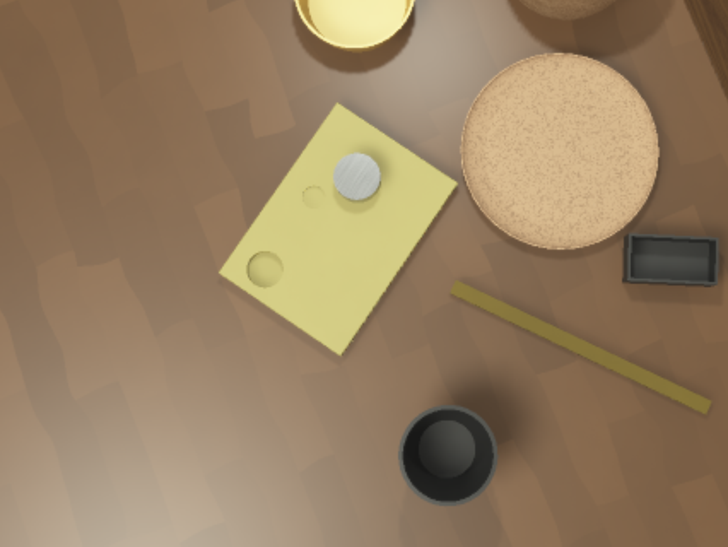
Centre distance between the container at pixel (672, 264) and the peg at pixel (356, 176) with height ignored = 24.9 cm
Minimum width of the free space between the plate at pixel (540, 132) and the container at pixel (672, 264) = 0.6 cm
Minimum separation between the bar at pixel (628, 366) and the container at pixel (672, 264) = 5.4 cm
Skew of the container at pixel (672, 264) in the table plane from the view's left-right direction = 3 deg
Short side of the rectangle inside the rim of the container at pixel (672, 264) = 3.2 cm
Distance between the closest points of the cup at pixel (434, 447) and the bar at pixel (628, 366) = 8.2 cm
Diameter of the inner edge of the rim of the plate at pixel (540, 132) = 15.3 cm
